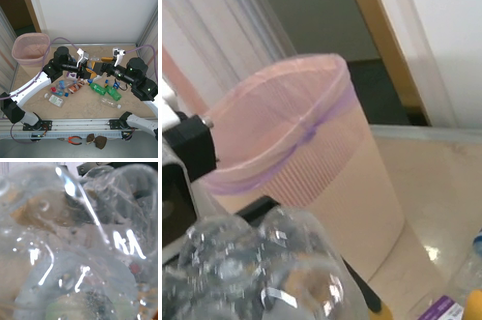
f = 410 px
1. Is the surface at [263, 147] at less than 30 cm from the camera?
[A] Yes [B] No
[B] No
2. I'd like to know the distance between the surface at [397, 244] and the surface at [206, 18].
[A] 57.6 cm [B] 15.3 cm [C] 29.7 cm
[A] 57.6 cm
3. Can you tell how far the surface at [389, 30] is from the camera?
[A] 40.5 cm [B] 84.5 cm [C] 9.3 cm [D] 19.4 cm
[B] 84.5 cm
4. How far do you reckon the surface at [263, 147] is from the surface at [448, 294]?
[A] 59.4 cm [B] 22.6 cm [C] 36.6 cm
[C] 36.6 cm
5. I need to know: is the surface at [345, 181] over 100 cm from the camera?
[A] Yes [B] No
[B] No
